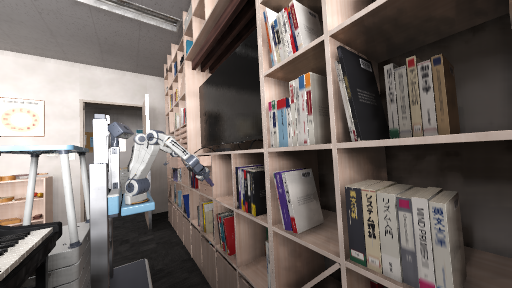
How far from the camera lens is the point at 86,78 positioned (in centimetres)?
298.2

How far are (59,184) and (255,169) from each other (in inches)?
135.68

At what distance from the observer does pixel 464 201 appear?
0.58m

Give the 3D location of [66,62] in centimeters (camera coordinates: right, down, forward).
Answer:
(-299.6, -128.9, 285.9)

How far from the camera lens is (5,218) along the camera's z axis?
240.8cm

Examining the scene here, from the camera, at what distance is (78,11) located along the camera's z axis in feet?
6.32

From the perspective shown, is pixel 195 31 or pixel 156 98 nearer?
pixel 195 31

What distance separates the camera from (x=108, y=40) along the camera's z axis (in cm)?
241.8

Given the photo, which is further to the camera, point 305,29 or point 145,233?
point 145,233

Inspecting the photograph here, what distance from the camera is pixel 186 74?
6.438 ft

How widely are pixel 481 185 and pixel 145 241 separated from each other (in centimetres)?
293.6

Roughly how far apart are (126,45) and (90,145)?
4.33 meters

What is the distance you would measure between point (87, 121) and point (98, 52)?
3.77 metres

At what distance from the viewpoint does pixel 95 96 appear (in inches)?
119.37

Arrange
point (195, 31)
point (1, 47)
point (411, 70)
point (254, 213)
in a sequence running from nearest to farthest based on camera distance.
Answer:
point (411, 70) → point (254, 213) → point (195, 31) → point (1, 47)

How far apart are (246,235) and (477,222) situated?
98.0 centimetres

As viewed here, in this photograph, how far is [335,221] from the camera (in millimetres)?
813

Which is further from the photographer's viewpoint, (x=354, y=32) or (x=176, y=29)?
(x=176, y=29)

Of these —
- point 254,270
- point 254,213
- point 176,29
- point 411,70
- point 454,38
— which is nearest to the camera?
point 411,70

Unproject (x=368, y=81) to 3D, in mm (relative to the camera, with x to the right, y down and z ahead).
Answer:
(380, -211, 611)

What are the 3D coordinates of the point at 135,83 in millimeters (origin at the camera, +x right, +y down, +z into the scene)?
(-2246, -1127, 3370)

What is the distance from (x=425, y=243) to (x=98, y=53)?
3896mm

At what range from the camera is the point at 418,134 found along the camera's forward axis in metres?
0.51
